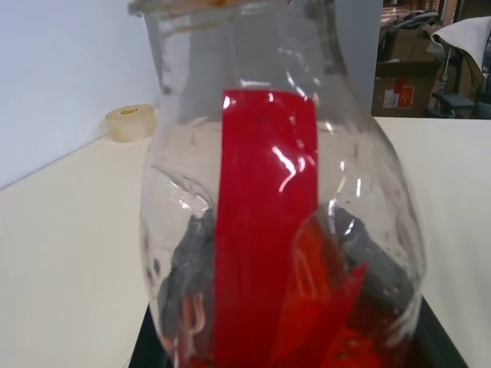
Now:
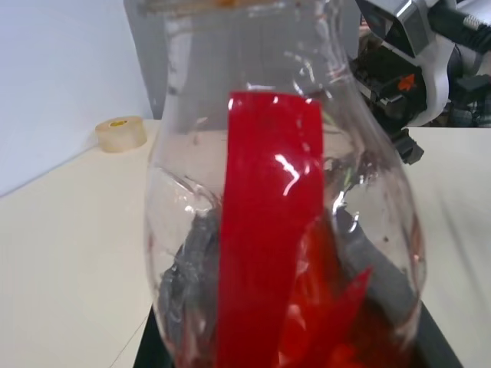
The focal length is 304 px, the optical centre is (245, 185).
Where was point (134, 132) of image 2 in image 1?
[145, 121]
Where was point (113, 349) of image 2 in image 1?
[121, 356]
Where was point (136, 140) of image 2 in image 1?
[147, 129]
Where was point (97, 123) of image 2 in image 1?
[108, 110]
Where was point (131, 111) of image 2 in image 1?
[142, 100]
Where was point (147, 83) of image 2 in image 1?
[159, 71]
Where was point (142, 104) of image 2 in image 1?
[153, 93]
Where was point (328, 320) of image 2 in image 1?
on the gripper
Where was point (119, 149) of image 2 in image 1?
[129, 138]
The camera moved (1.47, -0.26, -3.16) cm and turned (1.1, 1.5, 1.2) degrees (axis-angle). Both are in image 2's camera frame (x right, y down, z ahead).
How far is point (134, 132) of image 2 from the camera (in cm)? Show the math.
Same point in image 1: (145, 121)
Lens distortion: small
Corrected for the turn = (145, 121) rotated by (-1.1, -1.5, -1.2) degrees = (135, 129)
Parallax in y = 129 - 132 = -3 px, too small to triangulate
Estimated depth ≈ 68.1 cm
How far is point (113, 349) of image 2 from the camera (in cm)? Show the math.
Same point in image 1: (121, 356)
Lens distortion: small
Corrected for the turn = (121, 356) rotated by (-1.1, -1.5, -1.2) degrees = (114, 368)
Parallax in y = 368 - 349 = 19 px
Pixels from centre = 368 - 185 = 183 px
Depth = (focal length × move down - pixels from centre × move ahead) / parallax = (304 × (-0.26) - 183 × (-3.16)) / 19 = (-79.04 - (-578.28)) / 19 = 499.24 / 19 = 26.3 cm
